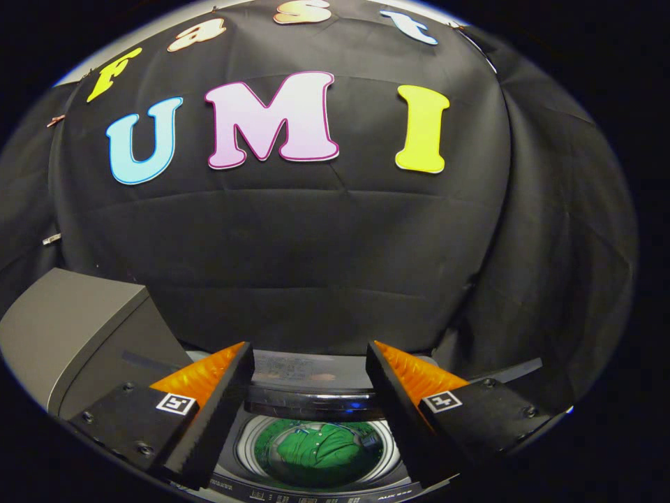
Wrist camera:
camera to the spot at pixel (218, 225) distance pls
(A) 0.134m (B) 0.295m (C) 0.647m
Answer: C
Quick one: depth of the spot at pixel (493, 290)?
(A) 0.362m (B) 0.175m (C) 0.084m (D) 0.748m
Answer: D
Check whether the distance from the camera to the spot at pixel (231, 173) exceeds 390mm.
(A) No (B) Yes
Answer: B
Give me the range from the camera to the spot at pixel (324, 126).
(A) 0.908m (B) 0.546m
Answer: B
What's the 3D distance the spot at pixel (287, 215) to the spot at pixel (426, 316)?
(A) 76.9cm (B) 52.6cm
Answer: A
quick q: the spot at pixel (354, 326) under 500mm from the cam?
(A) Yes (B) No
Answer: B
